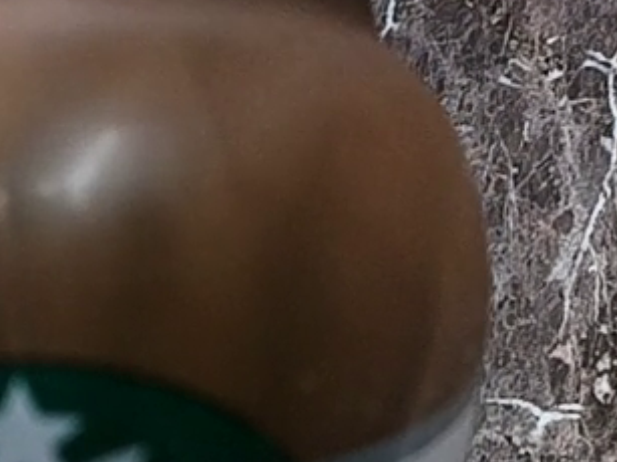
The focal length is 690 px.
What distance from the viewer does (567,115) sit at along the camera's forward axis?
0.456 meters

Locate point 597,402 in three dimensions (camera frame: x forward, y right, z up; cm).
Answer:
(37.1, 17.1, -9.2)

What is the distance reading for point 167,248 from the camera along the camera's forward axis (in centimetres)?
4.4

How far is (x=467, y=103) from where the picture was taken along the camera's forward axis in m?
0.533

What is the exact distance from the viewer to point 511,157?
0.482 metres

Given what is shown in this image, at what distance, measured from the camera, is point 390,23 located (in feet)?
2.100

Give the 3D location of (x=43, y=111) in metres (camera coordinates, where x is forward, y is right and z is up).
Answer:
(0.044, -0.018, 0.008)

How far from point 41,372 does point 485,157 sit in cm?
48.7

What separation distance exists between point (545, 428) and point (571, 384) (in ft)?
0.100

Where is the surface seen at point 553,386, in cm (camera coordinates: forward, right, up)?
(39.8, 15.2, -8.9)

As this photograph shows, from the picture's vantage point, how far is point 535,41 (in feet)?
1.637

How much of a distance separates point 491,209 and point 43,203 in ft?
1.523

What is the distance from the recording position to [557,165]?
45.0 cm

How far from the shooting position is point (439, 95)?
0.561m

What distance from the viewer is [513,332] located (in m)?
0.433

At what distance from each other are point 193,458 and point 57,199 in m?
0.020
